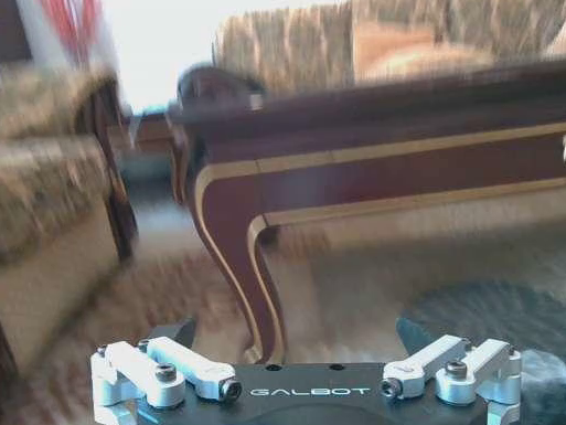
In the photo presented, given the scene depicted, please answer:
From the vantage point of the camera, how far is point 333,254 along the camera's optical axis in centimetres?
137.9

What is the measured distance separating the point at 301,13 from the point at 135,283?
172.3cm

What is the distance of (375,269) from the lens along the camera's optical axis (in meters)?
1.223

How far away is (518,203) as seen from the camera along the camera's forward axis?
159.7cm

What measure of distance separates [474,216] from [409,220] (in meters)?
0.221

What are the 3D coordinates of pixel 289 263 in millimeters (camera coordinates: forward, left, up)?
(1354, -20, -159)

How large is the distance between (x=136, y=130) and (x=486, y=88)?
162.0cm

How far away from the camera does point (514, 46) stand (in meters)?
2.337

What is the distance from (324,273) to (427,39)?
1674 millimetres

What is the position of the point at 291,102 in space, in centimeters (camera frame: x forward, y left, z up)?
(65.0, -1.3, 16.3)

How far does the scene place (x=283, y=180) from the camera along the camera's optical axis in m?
0.713

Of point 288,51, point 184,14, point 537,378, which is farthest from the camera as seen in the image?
point 184,14

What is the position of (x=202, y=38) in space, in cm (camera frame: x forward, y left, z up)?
(263.1, 48.6, 104.9)

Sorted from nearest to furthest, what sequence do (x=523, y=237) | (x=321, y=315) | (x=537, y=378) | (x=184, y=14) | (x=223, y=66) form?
(x=537, y=378), (x=321, y=315), (x=523, y=237), (x=223, y=66), (x=184, y=14)

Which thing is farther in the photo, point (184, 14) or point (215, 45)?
point (184, 14)

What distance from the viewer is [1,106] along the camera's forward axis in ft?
4.217

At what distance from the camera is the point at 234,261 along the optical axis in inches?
29.78

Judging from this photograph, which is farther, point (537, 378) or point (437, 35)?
point (437, 35)

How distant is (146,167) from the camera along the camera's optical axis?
270.7cm

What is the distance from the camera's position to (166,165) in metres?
2.677

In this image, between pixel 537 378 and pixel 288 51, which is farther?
pixel 288 51

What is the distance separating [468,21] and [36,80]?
2.110m

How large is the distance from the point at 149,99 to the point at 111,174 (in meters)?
0.766
